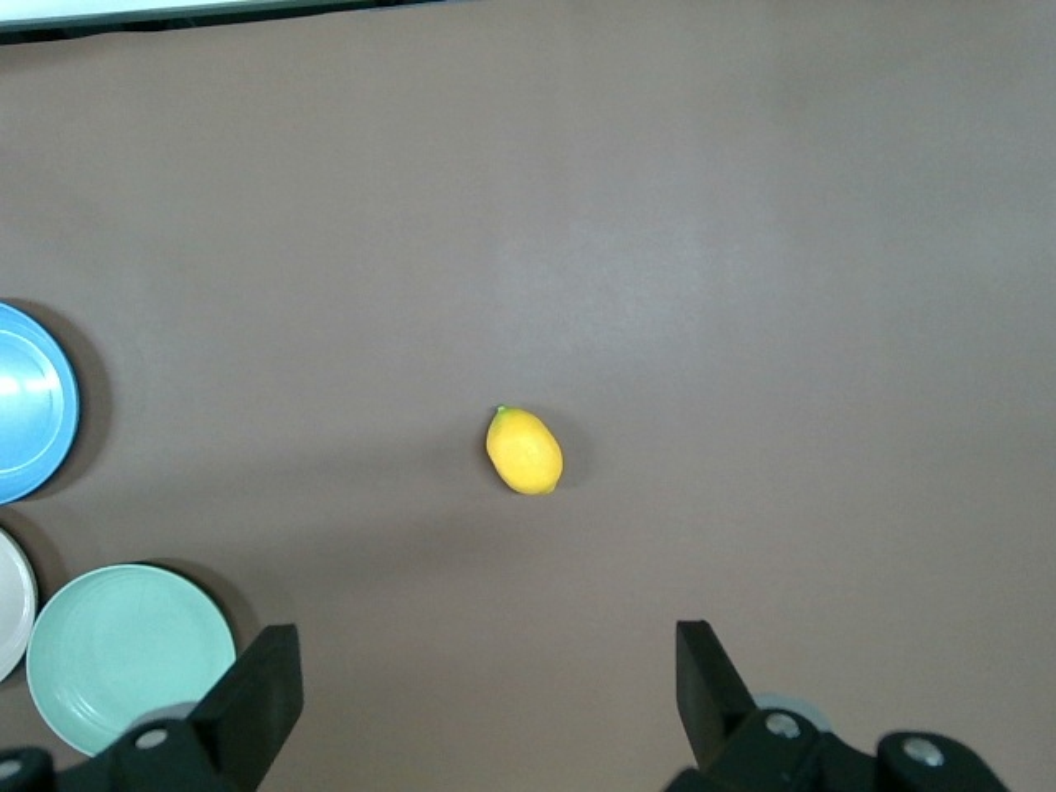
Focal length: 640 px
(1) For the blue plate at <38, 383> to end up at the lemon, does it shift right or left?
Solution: right
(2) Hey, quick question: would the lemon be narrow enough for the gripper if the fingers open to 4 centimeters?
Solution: no
